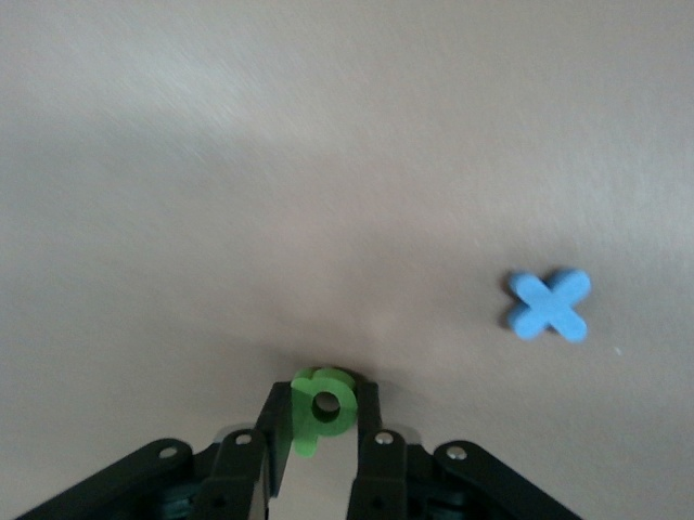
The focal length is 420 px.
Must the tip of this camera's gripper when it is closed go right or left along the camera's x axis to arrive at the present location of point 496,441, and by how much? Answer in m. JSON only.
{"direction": "right", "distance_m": 0.066}

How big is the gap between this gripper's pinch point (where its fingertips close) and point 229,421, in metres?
0.039

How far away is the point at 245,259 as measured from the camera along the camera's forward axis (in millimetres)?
157

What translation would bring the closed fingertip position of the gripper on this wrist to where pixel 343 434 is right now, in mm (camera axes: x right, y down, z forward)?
(7, 5, 1)

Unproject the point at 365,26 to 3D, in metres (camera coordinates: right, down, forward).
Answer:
(0.005, -0.079, 0.139)

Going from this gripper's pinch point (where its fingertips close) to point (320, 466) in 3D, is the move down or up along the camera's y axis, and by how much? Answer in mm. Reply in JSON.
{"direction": "down", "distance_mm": 19}

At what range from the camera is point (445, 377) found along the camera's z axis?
158mm

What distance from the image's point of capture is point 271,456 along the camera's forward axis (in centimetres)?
12.5

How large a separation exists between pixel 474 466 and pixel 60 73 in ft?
0.617

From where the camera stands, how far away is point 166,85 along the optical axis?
149 mm

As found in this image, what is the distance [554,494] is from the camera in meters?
0.161

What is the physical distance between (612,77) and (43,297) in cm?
22.3

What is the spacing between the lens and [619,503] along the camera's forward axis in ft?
0.523

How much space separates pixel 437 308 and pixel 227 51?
0.384ft

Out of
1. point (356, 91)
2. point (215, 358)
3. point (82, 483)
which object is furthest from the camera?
point (215, 358)

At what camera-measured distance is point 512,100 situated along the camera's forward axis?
0.139 metres

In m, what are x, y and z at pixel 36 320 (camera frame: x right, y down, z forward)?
(-0.128, 0.023, 0.170)

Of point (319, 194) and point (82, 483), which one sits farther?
point (319, 194)

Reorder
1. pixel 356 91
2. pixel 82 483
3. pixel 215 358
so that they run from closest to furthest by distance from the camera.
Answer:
pixel 82 483
pixel 356 91
pixel 215 358

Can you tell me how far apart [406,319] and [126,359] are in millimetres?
114

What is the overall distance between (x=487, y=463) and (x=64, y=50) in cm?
19.3

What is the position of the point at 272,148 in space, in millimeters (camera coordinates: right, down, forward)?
(-28, -41, 149)

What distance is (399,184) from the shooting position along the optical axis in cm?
14.7

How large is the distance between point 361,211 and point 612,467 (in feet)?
0.443

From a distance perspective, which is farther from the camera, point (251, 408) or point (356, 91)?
point (251, 408)

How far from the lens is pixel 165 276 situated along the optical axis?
16.1cm
